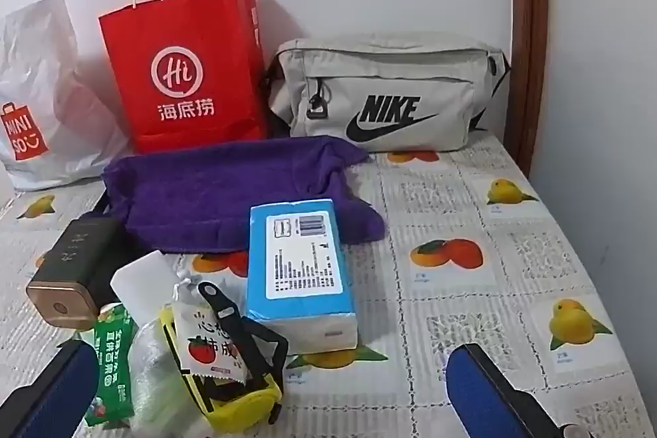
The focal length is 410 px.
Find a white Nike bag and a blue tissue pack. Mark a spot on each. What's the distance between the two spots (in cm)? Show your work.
White Nike bag: pixel (381, 91), depth ≈ 57.0 cm
Blue tissue pack: pixel (299, 280), depth ≈ 34.8 cm
Offset in the image plane ≈ 28.2 cm
Depth offset = 57.0 − 34.8 = 22.2 cm
Distance = √(offset in the image plane² + depth offset²) = √(28.2² + 22.2²) = 35.9 cm
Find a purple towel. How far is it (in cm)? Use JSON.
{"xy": [181, 199], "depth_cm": 58.0}
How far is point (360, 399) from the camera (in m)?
0.308
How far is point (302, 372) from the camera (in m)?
0.336
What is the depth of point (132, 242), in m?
0.477
